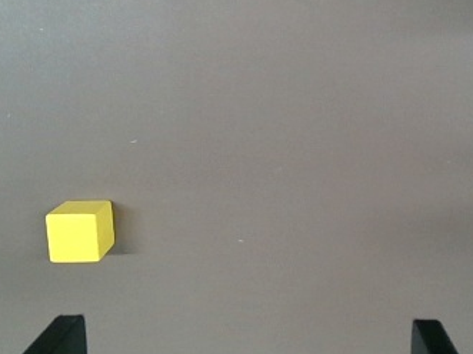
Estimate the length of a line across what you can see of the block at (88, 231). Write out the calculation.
True span ~ 6.3 cm
Edges: (47, 231), (113, 231)
Apparent span = 113 - 47 = 66 px
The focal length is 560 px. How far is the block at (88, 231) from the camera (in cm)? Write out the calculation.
Distance from the camera = focal length * true span / apparent span = 560 * 6.3 / 66 = 53.5 cm
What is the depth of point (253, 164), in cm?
57.1
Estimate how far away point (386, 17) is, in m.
0.546
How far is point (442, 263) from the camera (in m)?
0.585
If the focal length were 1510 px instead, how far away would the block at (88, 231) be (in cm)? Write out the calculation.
Distance from the camera = focal length * true span / apparent span = 1510 * 6.3 / 66 = 144.1 cm
